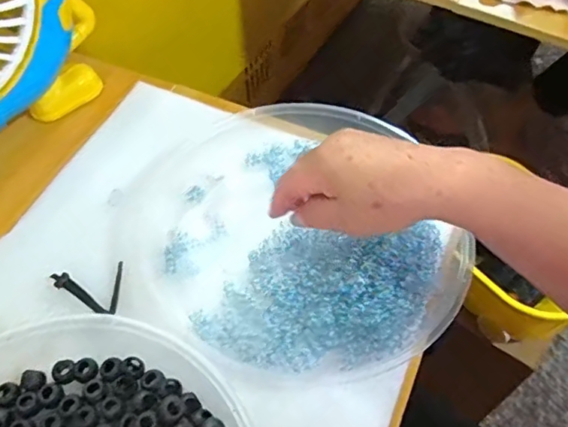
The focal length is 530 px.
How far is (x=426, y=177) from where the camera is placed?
30.5 centimetres

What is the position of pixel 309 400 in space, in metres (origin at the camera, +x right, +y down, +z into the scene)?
(0.016, 0.120, 0.342)

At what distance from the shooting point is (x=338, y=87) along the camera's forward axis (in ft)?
4.214

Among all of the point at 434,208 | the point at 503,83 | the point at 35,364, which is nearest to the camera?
the point at 434,208

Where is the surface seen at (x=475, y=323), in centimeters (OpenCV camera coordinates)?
(23.3, 13.4, 65.0)

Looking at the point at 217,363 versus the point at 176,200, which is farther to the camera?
the point at 176,200

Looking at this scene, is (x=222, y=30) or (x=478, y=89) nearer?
(x=222, y=30)

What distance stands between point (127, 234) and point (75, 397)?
129 mm

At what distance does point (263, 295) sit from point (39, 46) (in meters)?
0.293

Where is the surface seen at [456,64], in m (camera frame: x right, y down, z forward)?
(0.336, -0.290, 1.041)

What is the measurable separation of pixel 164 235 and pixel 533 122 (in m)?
0.858

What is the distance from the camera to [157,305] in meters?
0.377

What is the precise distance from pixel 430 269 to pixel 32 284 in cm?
29.1

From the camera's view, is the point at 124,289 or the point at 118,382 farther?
the point at 124,289

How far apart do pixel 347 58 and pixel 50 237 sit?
954mm

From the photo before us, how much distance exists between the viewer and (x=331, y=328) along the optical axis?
1.201ft

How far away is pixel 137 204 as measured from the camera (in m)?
0.434

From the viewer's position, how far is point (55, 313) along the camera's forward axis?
14.70 inches

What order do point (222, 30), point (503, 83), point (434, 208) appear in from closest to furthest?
point (434, 208) → point (222, 30) → point (503, 83)

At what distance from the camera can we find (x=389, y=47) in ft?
3.826

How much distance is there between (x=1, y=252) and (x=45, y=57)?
0.180m

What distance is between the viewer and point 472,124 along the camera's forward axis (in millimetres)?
1133

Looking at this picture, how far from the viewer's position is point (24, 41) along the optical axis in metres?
0.450
